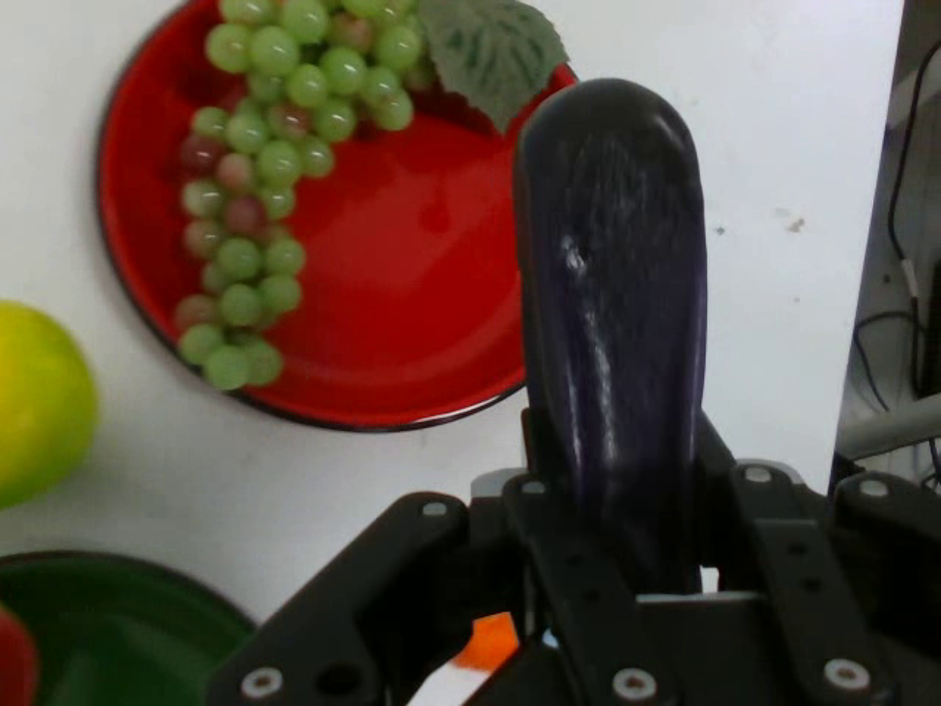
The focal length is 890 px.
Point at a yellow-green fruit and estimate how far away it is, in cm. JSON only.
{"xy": [37, 397], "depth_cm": 31.4}
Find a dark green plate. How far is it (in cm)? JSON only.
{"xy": [118, 625], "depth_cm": 34.6}
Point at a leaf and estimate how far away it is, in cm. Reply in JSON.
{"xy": [493, 52], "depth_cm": 42.7}
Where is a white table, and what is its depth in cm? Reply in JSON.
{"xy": [794, 147], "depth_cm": 50.0}
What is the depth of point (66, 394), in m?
0.324
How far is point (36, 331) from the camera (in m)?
0.326
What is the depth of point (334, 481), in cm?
38.7
